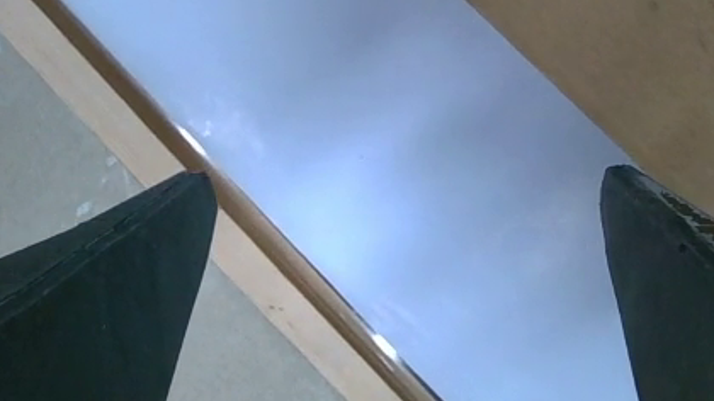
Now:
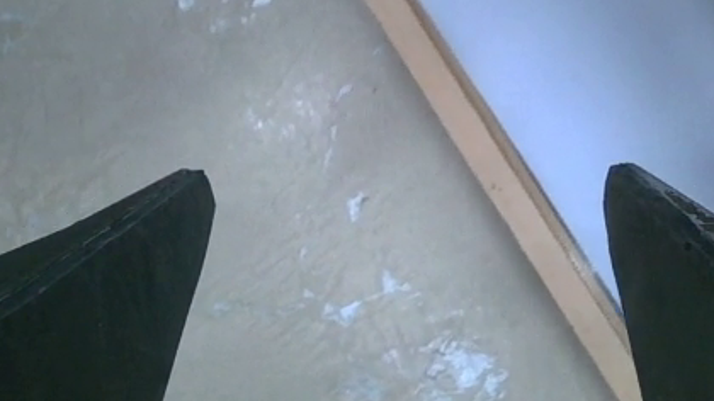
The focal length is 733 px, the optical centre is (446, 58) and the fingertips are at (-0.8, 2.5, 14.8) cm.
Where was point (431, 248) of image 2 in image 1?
[224, 379]
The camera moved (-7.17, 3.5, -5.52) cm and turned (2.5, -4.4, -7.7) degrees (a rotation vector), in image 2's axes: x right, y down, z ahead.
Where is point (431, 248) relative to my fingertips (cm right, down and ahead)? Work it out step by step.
Same point in image 1: (224, 379)
Lens distortion: small
Without the rotation = (224, 379) rotated by (-2.5, 4.4, 7.7) degrees = (238, 381)
Disparity in x = 238 − 431 = -193 px
Pixels from centre = 238 − 446 = -208 px
Depth = (focal length × move right − pixels from centre × move ahead) ÷ disparity = (733 × (-7.17) − (-208) × (-5.52)) ÷ (-193) = (-5255.61 − 1148.16) ÷ (-193) = -6403.77 ÷ (-193) = 33.2 cm
Right of the camera = (x − centre x) × depth ÷ focal length = (431 − 446) × 33.2 ÷ 733 = -0.7 cm
Down from the camera = (y − centre y) × depth ÷ focal length = (248 − 58) × 33.2 ÷ 733 = 8.6 cm
Offset = (right, down, depth) − fingertips = (-0.7, 8.6, 33.2) − (-0.8, 2.5, 14.8) = (0.1, 6.1, 18.4) cm
Between the fingers? no
